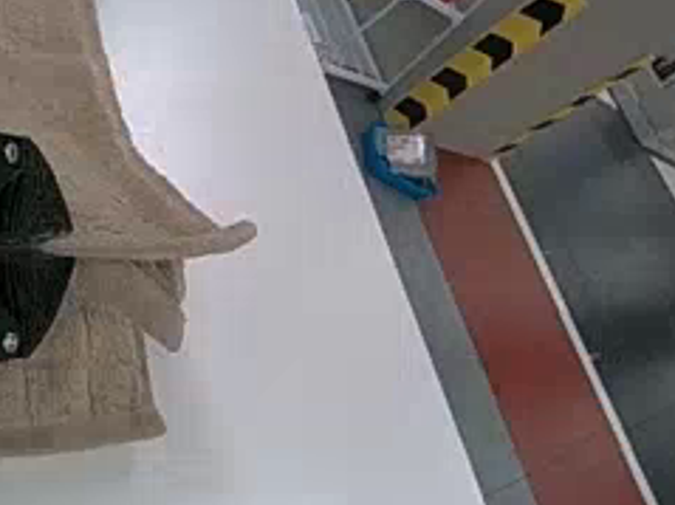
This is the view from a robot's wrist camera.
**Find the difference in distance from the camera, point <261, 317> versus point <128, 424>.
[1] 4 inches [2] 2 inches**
[1] 4 inches

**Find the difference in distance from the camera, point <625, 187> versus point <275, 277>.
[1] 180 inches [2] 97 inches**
[1] 180 inches

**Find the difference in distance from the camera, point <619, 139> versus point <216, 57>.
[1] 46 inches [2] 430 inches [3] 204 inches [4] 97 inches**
[3] 204 inches

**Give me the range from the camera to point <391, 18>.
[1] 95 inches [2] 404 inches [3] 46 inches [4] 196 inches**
[1] 95 inches

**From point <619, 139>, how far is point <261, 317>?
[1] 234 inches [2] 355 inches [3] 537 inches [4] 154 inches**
[1] 234 inches

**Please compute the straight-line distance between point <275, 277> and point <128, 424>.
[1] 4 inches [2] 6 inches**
[2] 6 inches

